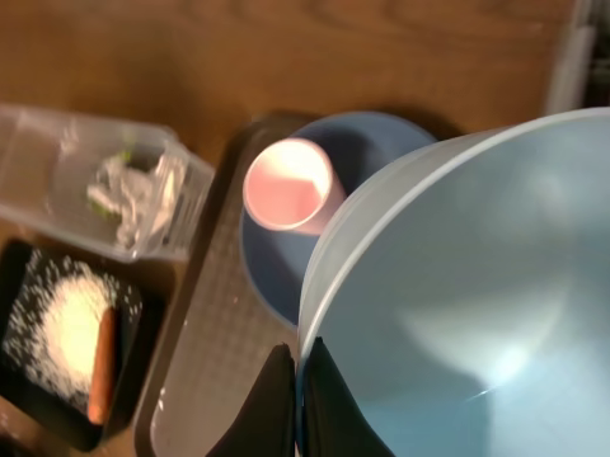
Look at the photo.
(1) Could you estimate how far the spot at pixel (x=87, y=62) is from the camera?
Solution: 61.3 centimeters or so.
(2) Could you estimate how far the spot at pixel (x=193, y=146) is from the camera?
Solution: 50.3 centimeters or so.
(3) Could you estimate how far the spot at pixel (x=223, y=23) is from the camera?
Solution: 52.5 centimeters or so.
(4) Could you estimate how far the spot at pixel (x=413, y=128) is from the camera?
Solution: 35.0 centimeters or so.
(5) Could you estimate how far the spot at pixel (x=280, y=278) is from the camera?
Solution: 40.1 centimeters or so.
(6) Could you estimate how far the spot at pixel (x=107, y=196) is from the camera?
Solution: 44.4 centimeters or so.
